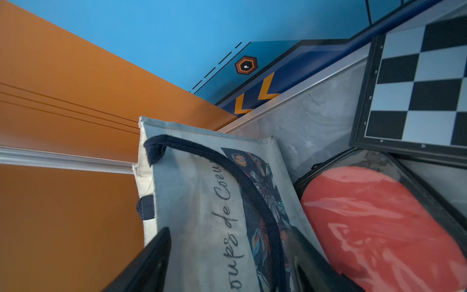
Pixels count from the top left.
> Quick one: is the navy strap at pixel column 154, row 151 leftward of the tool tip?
Yes.
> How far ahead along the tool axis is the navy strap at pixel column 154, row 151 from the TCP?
6 cm.
